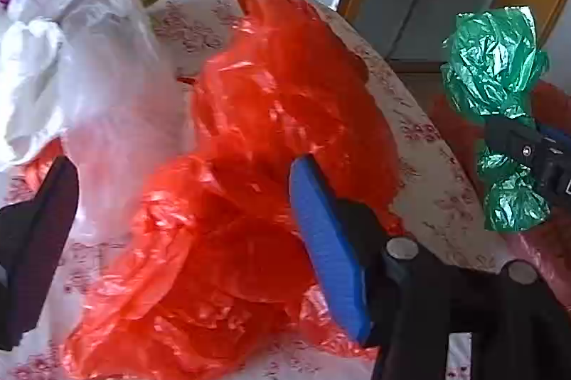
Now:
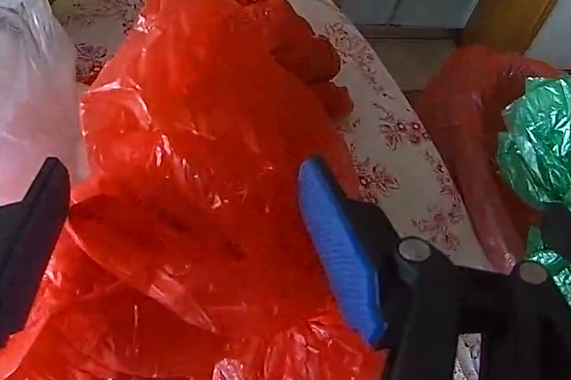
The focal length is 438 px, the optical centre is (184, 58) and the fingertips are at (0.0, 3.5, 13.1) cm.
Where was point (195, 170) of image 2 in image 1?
[301, 129]
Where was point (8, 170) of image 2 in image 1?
[133, 145]
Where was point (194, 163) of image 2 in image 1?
[300, 124]
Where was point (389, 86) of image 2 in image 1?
[406, 97]
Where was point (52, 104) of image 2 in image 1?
[162, 96]
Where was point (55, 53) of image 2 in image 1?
[160, 56]
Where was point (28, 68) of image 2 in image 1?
[142, 65]
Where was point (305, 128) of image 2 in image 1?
[365, 104]
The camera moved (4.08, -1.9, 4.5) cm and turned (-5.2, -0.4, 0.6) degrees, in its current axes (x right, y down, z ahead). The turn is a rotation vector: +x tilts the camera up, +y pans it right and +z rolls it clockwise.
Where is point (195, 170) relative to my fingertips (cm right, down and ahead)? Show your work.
Same point in image 1: (301, 129)
Lens distortion: small
With the camera's turn undone = (301, 129) rotated by (5.2, 0.4, -0.6) degrees = (304, 88)
Disparity in x = 304 − 195 = 109 px
Pixels from centre = 304 − 184 = 120 px
Depth = (focal length × move right − pixels from centre × move ahead) / disparity = (438 × 4.08 − 120 × 4.5) / 109 = (1787.04 − 540) / 109 = 1247.04 / 109 = 11.4 cm
Right of the camera = (x − centre x) × depth / focal length = (195 − 184) × 11.4 / 438 = 0.3 cm
Down from the camera = (y − centre y) × depth / focal length = (170 − 58) × 11.4 / 438 = 2.9 cm
From the fingertips = (right, down, depth) − fingertips = (0.3, 2.9, 11.4) − (0.0, 3.5, 13.1) = (0.3, -0.6, -1.7) cm
Between the fingers? yes
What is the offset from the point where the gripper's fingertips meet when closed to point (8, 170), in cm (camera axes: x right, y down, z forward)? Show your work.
Same point in image 1: (133, 145)
Lens distortion: too large to triangulate
Depth by eye ≈ 13.7 cm
Right of the camera ≈ -6.0 cm
Down from the camera ≈ 3.8 cm
From the fingertips = (right, down, depth) − fingertips = (-6.0, 3.8, 13.7) − (0.0, 3.5, 13.1) = (-6.0, 0.3, 0.6) cm
Between the fingers? no
